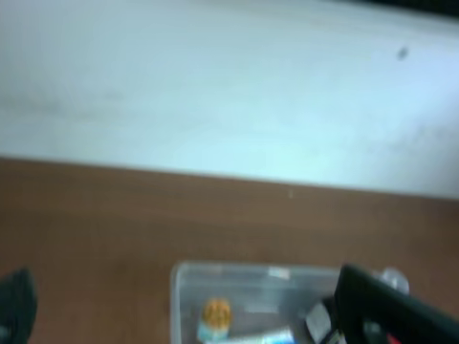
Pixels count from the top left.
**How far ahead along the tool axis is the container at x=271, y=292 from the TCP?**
26.1 centimeters

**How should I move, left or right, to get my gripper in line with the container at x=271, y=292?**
right

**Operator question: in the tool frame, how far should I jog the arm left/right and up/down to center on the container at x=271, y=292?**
right 12.2 centimeters, down 28.7 centimeters

